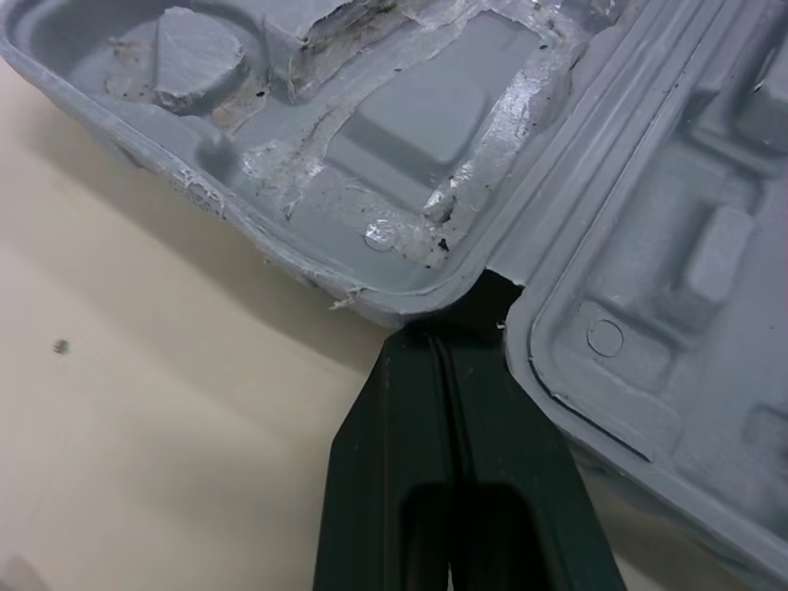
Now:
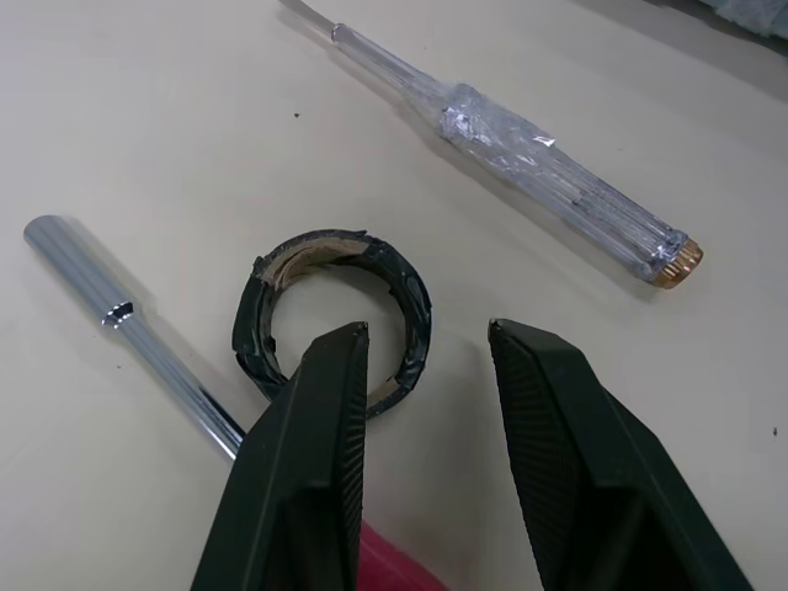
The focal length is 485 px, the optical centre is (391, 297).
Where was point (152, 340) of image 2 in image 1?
out of view
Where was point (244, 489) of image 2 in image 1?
on the gripper
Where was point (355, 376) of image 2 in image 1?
on the gripper
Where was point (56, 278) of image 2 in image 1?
out of view
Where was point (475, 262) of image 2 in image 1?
out of view
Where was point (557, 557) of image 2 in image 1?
on the gripper
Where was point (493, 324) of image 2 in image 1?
on the gripper
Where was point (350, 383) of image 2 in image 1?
on the gripper
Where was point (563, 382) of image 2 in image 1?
on the gripper
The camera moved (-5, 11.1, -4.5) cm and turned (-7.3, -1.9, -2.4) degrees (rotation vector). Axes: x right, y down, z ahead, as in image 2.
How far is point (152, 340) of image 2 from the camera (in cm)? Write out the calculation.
In image 1: out of view, so can't triangulate
Depth by eye ≈ 11.9 cm
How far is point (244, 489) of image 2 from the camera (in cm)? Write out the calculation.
In image 1: it moves with the camera, so can't triangulate
Depth by eye ≈ 6.0 cm
